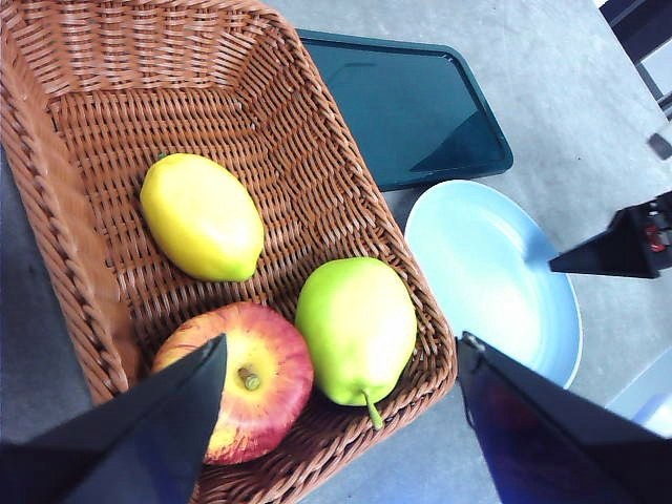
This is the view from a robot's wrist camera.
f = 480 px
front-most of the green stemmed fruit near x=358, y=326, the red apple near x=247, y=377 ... the red apple
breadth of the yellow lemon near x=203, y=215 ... 8 centimetres
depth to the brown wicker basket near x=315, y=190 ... 33 centimetres
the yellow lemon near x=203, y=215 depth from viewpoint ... 25 centimetres
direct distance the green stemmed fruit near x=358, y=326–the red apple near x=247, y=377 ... 6 centimetres
